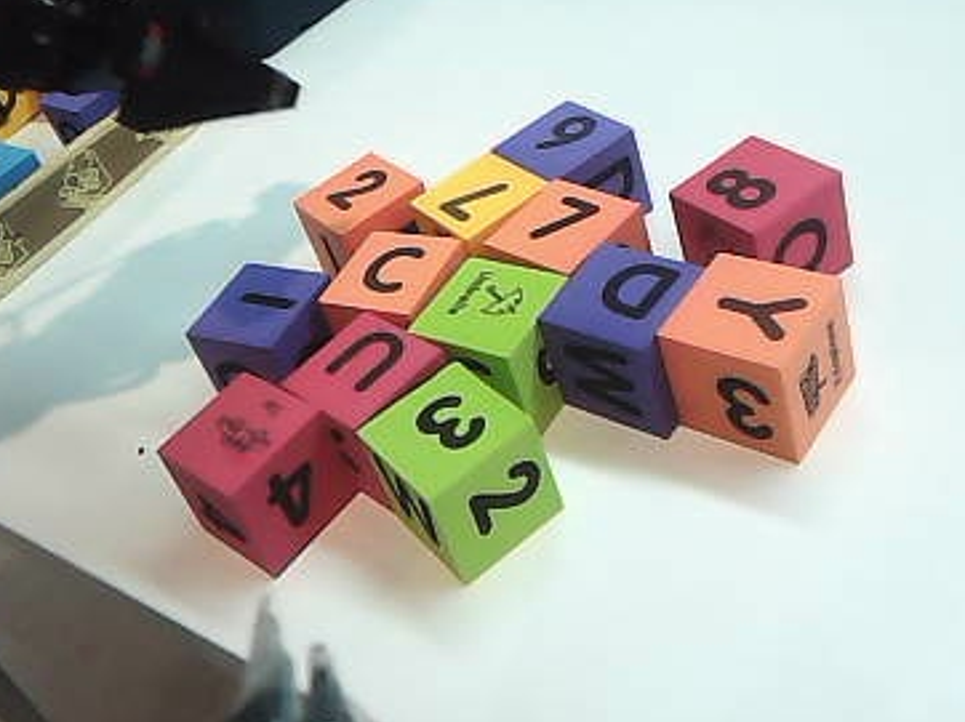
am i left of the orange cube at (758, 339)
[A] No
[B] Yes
B
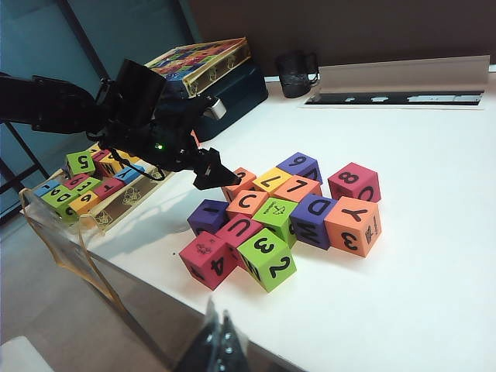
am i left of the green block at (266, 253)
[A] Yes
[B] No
A
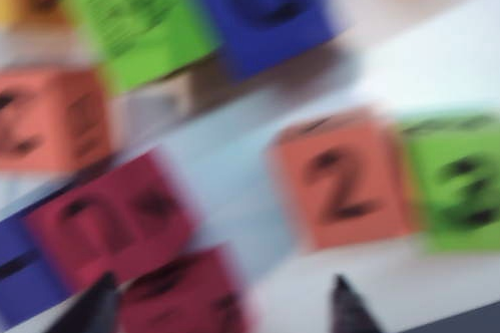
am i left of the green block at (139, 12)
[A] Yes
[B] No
B
